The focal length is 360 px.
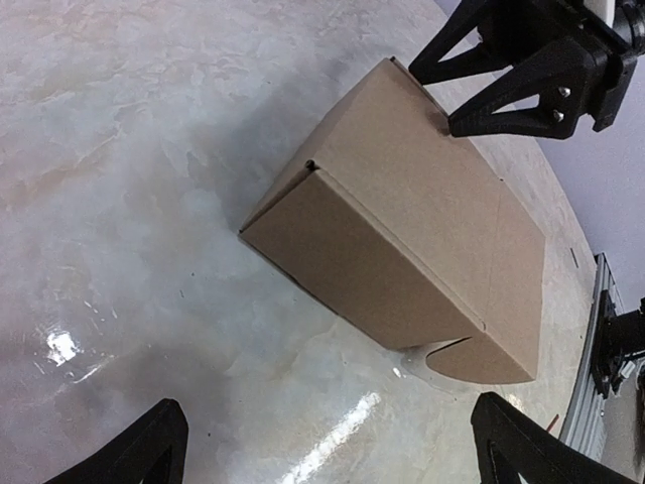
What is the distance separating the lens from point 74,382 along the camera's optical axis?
0.338ft

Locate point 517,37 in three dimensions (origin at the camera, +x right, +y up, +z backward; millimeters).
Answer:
(114, 120, -164)

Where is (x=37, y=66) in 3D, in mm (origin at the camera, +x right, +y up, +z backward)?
(-149, 92, -127)

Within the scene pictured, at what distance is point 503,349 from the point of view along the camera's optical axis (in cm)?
14.5

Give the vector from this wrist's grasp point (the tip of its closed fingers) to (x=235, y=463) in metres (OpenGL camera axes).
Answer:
(-0.038, -0.040, -0.031)

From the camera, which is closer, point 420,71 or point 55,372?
point 55,372

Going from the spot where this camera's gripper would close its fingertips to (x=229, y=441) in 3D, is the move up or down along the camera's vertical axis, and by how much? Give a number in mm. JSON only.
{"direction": "down", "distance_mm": 31}

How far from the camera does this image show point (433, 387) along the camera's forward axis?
196 mm

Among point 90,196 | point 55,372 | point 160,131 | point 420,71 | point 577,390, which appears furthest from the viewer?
point 577,390

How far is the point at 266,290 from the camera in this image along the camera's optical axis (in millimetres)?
161

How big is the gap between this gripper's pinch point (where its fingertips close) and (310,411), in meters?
0.063

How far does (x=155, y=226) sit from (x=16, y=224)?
0.063 meters

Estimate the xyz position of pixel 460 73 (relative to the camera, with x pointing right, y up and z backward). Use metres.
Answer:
(0.086, 0.106, -0.195)

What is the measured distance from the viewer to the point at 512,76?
0.444 ft

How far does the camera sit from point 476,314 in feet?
0.461

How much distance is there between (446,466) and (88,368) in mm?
202

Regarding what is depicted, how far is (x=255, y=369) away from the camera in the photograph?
0.145m

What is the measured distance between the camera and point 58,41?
137mm

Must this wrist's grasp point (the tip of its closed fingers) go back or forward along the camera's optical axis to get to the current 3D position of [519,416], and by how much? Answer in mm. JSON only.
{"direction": "back", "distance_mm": 21}

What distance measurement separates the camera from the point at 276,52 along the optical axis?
224 millimetres

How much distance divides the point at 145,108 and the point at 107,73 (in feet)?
0.109

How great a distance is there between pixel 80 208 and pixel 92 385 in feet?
0.237

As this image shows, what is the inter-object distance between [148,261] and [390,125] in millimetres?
119

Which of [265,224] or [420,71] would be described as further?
[420,71]

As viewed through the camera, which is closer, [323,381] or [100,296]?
[100,296]

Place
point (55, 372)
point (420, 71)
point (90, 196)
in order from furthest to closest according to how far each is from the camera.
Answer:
point (420, 71) > point (90, 196) > point (55, 372)

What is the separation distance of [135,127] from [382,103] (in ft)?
0.388
